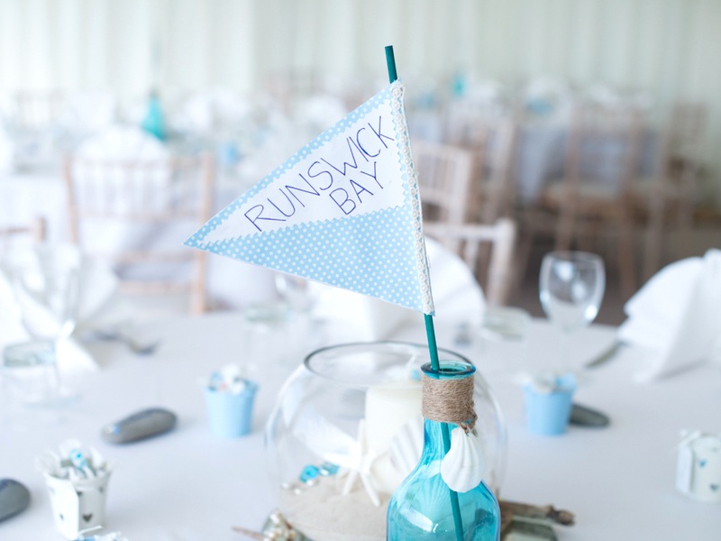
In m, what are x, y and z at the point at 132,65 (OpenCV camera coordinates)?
(-1.49, -1.34, 5.54)

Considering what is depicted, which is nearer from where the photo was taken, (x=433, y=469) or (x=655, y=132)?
(x=433, y=469)

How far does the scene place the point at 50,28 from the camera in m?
4.98

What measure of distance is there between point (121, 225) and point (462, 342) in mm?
1392

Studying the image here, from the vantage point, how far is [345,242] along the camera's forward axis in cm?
62

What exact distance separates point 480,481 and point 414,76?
21.2 ft

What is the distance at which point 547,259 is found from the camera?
1271mm

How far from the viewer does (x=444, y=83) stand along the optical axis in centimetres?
660

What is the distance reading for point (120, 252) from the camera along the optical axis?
230cm

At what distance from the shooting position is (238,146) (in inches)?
117

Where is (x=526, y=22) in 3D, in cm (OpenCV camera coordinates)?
(139, -208, 715)

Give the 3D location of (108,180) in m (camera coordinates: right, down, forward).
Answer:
(-0.72, -0.26, 2.44)

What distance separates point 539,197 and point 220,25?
9.72 feet

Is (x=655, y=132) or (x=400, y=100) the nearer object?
(x=400, y=100)

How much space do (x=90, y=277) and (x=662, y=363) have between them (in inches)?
33.3

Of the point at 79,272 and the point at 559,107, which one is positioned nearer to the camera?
the point at 79,272

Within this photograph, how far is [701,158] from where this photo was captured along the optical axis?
6.80 meters

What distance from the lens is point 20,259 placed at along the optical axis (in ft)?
4.04

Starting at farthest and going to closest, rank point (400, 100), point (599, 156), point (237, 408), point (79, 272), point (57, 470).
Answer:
point (599, 156), point (79, 272), point (237, 408), point (57, 470), point (400, 100)

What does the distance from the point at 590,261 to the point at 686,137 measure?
4.13m

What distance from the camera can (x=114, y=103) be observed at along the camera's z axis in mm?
3839

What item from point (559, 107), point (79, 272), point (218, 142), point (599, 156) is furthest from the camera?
point (559, 107)

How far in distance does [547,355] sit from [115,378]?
635 millimetres
